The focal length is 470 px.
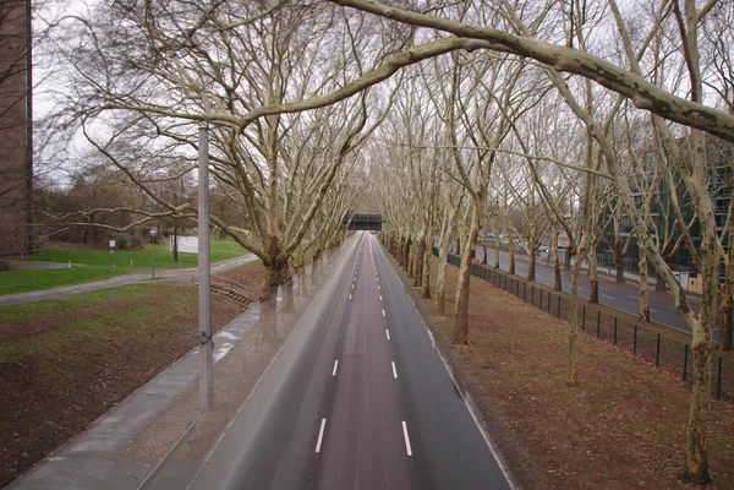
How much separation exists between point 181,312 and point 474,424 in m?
14.9

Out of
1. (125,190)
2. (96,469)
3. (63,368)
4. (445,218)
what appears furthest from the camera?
(125,190)

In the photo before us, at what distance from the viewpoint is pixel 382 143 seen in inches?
1617

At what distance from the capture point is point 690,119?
3717 millimetres

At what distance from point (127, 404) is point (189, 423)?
7.79 feet

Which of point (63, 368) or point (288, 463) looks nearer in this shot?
point (288, 463)

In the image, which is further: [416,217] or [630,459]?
[416,217]

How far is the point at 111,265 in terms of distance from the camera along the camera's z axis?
31.7m

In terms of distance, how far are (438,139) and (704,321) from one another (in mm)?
20936

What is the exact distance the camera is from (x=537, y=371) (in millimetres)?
13266

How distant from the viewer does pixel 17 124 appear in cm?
1008

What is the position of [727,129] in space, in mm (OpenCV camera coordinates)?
(2840, -911, 3666)

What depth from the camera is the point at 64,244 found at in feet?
131

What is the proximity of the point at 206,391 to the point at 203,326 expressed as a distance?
1382 millimetres

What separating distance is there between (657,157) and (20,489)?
20163mm

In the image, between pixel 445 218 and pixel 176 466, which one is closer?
pixel 176 466

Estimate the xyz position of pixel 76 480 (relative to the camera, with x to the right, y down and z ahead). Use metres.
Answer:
(-4.55, 3.69, 7.29)

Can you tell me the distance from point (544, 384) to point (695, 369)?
530 centimetres

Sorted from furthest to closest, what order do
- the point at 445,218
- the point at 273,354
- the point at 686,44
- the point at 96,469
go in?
the point at 445,218, the point at 273,354, the point at 96,469, the point at 686,44

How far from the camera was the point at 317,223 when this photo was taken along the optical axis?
1336 inches

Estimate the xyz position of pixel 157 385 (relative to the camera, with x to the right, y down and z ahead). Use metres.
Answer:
(-5.50, 3.67, 12.20)

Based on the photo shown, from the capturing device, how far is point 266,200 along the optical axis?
15195 millimetres

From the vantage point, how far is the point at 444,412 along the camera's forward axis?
1027 cm
